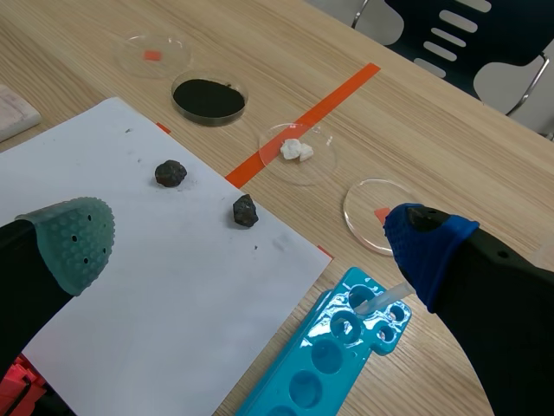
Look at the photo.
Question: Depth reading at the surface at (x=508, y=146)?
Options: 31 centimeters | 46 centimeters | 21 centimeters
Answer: 46 centimeters

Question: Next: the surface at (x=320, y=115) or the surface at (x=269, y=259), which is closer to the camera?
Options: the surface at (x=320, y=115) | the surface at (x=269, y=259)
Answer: the surface at (x=269, y=259)

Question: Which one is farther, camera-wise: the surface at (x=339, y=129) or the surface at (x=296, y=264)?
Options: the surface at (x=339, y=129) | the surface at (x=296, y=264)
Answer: the surface at (x=339, y=129)

